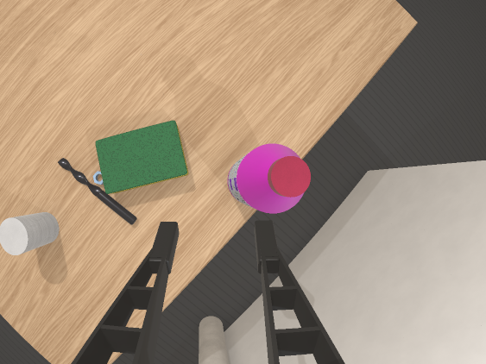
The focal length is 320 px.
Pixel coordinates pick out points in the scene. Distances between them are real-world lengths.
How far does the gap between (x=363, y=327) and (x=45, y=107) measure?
69.2cm

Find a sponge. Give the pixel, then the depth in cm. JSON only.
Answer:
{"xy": [141, 157], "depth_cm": 36.9}

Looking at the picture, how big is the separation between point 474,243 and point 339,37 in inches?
17.27

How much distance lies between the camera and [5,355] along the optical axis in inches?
39.09

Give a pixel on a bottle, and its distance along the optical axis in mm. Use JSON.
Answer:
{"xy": [279, 178], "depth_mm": 227}

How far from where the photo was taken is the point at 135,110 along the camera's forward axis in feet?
1.324

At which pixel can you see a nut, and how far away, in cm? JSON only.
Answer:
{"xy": [96, 177], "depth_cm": 39.1}

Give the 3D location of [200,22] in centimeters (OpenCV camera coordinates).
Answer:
(-6.1, -22.9, 41.5)

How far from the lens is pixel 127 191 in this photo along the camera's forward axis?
40.1 cm

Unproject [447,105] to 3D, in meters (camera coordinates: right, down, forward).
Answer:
(0.959, -0.362, 1.256)

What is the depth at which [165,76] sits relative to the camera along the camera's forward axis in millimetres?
409

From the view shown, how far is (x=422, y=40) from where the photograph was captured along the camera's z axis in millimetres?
1247

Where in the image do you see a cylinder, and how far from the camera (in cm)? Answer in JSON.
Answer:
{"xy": [27, 232], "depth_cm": 30.3}

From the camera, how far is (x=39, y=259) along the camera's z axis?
383 millimetres

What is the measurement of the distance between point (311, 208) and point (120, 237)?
0.872 meters

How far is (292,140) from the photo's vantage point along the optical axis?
0.429m

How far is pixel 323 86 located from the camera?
436 mm

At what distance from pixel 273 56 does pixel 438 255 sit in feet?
1.604
